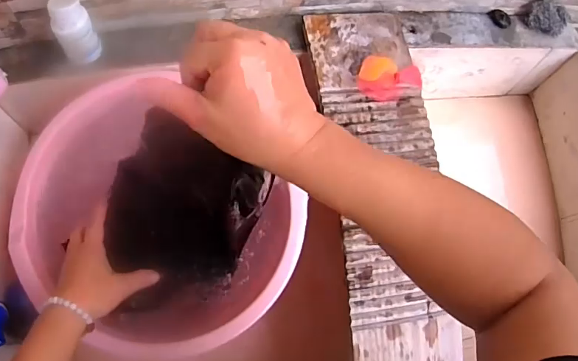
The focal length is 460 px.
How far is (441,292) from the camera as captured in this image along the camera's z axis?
0.31 m

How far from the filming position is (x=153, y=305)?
584 mm

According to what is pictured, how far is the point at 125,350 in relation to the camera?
0.60 metres

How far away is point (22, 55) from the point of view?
620 mm

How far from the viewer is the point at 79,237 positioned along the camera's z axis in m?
0.48

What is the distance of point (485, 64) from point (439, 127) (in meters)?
0.34

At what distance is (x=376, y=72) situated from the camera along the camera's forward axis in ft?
2.07

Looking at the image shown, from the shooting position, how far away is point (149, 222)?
1.864 feet

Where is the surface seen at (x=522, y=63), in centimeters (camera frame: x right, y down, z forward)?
(47.7, -21.4, 79.5)

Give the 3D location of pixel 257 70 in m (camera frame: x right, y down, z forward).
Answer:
(-0.018, -0.068, 0.279)

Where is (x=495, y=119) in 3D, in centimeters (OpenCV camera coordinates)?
(53.6, -14.2, 106.9)

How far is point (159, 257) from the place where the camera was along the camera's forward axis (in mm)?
576

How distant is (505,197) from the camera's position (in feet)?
4.00
